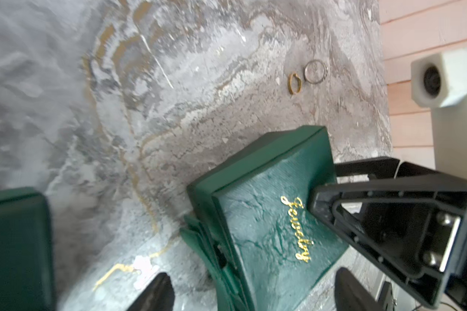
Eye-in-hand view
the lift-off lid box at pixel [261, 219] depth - 5 in
